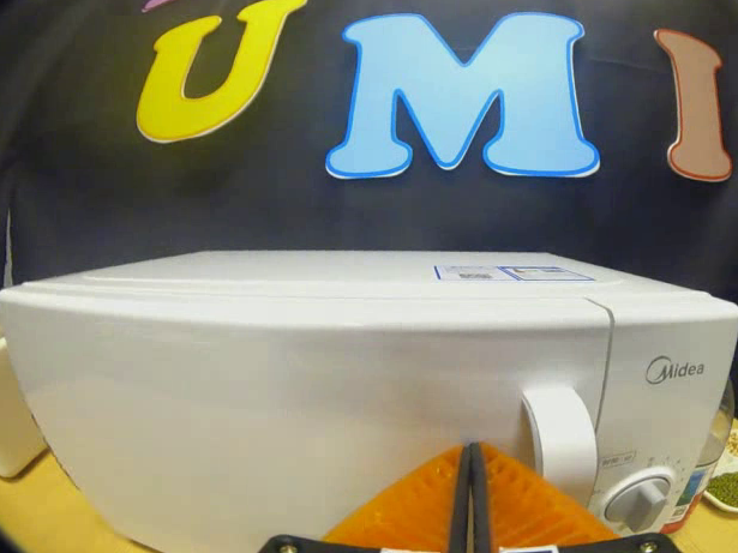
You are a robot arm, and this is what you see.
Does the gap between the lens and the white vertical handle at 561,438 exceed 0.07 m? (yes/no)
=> yes
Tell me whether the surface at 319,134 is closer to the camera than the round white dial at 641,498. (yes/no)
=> no
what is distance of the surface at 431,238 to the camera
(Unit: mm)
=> 483 mm
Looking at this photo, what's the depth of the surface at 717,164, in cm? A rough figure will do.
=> 39 cm
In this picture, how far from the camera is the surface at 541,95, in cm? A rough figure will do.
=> 43 cm
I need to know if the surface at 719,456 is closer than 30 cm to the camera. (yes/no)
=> yes
